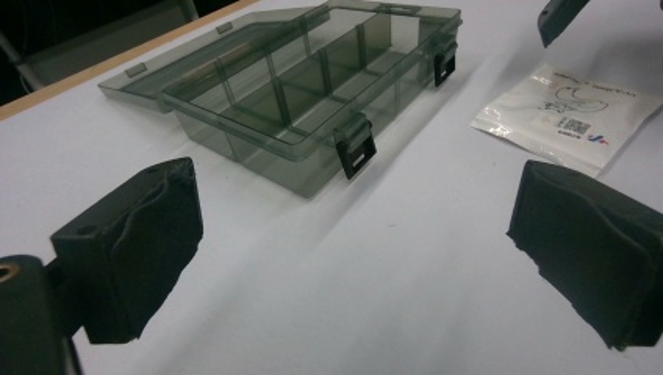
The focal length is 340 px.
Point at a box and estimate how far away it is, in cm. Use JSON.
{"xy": [313, 86], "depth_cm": 25.5}
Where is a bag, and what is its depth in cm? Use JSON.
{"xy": [566, 113], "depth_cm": 22.3}
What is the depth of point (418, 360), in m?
0.13
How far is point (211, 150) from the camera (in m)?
0.24
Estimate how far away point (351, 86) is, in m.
0.28
